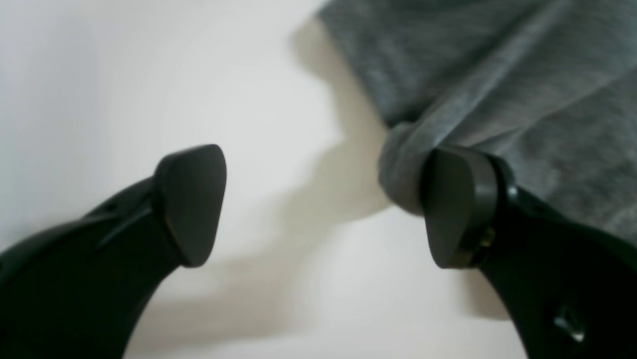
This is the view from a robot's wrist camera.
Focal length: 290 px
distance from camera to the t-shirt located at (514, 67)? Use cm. Depth: 11.6 centimeters.
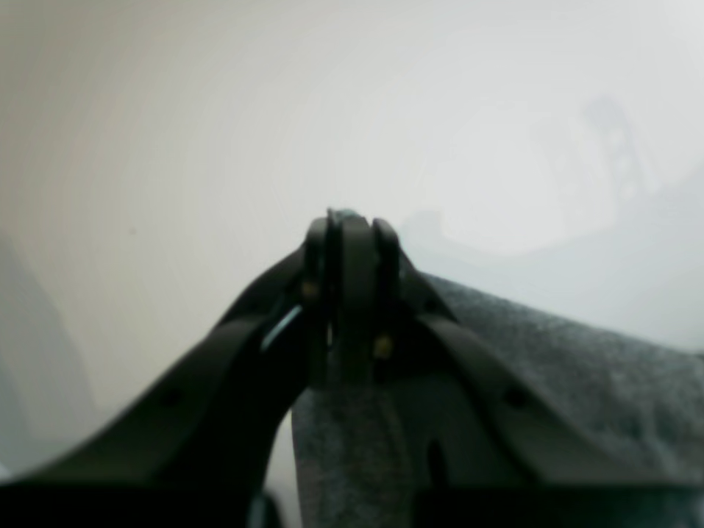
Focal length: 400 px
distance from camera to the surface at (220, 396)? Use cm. Depth: 6.2 centimeters.
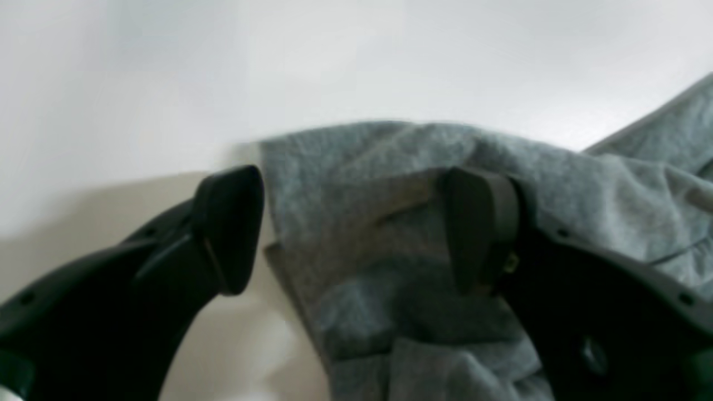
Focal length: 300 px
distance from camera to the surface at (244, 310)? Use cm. Depth: 12.8 centimeters.
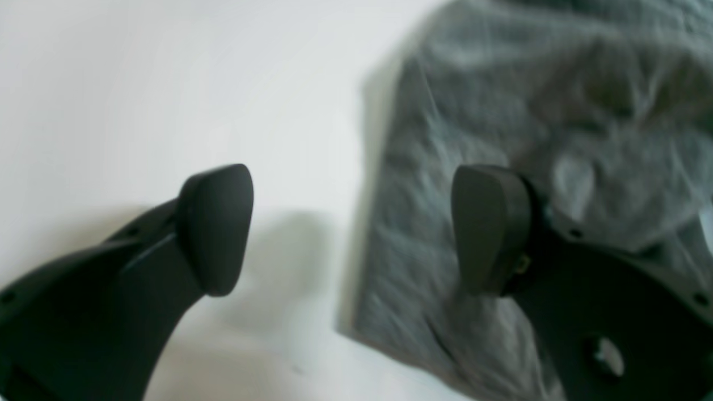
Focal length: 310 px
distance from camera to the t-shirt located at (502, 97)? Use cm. Depth: 17.8 centimeters.
